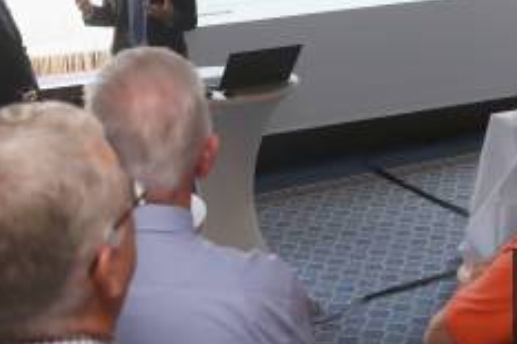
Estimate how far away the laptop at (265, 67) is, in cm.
394.9
